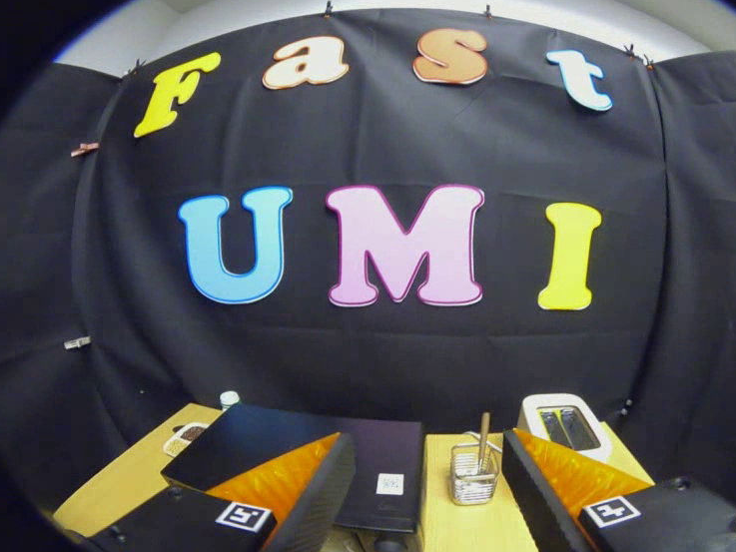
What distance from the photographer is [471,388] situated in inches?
31.89

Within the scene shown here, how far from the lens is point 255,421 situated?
436mm

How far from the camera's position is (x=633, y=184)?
0.684m

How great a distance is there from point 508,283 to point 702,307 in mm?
643

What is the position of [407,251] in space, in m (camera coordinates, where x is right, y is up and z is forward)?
(0.094, 0.069, 0.777)

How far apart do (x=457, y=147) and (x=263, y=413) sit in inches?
30.44

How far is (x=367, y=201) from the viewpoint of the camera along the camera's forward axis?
772 mm

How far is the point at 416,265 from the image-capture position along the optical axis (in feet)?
2.554

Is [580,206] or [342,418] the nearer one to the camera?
[342,418]

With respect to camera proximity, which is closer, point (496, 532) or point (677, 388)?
point (496, 532)

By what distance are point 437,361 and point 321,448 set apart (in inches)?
28.84

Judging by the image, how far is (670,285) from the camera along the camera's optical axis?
663 millimetres

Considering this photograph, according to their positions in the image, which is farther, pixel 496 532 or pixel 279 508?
pixel 496 532

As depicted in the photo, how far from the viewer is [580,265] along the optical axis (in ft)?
2.403

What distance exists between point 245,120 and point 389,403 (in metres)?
0.998

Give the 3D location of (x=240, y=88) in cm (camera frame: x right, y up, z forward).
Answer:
(-41.6, 64.2, 76.8)

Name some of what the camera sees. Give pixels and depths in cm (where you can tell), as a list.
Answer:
- flat packet (185, 438)
- round knob (388, 549)
- black toaster oven (373, 489): 28.0 cm
- white slot toaster (567, 426): 38.5 cm
- small white-capped bottle (229, 398)
- wire holder (474, 474)

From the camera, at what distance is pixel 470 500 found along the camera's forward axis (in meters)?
0.379
